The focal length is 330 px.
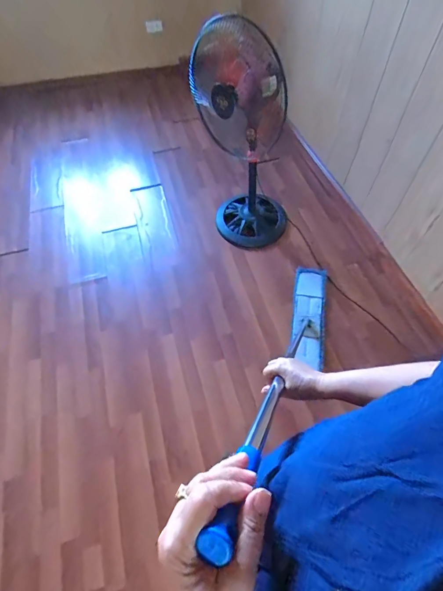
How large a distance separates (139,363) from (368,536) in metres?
1.236

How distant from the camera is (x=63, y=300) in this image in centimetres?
156.5

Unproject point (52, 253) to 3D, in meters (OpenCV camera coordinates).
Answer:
(-0.864, -0.213, 1.686)

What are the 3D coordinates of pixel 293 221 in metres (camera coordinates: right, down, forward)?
(0.383, -0.392, 1.754)

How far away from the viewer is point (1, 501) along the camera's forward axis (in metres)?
1.155

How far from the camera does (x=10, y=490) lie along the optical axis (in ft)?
3.859

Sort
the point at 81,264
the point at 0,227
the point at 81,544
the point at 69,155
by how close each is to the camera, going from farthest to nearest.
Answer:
the point at 69,155 → the point at 0,227 → the point at 81,264 → the point at 81,544

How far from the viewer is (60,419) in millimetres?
1294

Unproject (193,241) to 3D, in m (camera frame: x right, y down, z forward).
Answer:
(-0.142, -0.275, 1.668)

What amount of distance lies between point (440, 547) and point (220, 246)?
1.539 meters

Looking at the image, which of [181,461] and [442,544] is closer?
[442,544]

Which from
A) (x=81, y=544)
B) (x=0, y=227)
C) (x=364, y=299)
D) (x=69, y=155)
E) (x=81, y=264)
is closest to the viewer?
(x=81, y=544)

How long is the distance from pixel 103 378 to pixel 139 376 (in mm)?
160

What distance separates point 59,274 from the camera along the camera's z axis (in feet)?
5.347

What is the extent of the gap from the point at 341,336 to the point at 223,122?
1.007 m

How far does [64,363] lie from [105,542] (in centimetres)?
67.9

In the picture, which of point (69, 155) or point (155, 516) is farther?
point (69, 155)

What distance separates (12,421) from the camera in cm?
129.1

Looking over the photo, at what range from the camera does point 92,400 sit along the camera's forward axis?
4.296ft

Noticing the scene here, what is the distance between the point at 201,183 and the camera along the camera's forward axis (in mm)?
1957

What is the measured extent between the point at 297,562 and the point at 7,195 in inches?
96.38

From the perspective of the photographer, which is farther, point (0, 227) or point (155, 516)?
point (0, 227)

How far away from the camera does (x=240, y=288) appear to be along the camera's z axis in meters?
1.510
